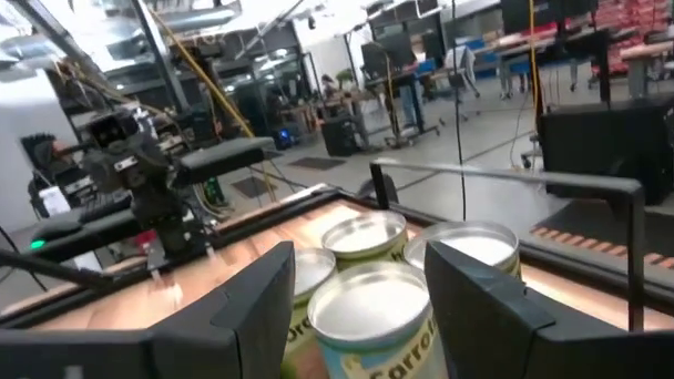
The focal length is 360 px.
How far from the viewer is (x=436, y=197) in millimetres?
3044

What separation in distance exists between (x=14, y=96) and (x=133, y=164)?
5.748 m

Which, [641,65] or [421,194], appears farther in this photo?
[421,194]

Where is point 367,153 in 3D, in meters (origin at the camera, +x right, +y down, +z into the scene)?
(0.416, -0.493, 4.947)

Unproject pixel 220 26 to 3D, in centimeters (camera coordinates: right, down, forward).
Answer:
(-166.3, -232.5, 508.0)

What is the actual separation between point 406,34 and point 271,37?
1.953 m

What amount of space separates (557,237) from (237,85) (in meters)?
4.571

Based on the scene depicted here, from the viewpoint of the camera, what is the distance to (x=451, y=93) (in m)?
5.526

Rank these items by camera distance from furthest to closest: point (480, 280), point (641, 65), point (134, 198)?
1. point (641, 65)
2. point (134, 198)
3. point (480, 280)

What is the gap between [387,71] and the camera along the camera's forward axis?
4689 mm

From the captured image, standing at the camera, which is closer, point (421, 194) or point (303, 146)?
point (421, 194)

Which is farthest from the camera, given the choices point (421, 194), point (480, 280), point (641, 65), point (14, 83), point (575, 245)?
point (14, 83)

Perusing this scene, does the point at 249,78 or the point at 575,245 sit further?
the point at 249,78

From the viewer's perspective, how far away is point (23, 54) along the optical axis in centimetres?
448.5

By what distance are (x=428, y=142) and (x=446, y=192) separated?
71.10 inches

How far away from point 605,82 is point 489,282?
3149 millimetres

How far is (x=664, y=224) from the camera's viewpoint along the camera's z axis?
71.75 inches

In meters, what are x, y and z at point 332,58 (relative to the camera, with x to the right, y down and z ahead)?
(-0.075, -1.950, 5.347)

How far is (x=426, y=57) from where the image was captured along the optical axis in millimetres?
5171

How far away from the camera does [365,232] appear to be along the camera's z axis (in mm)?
278

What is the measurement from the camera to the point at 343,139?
17.141 feet

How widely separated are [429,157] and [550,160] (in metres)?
1.716

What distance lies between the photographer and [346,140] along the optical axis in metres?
5.223
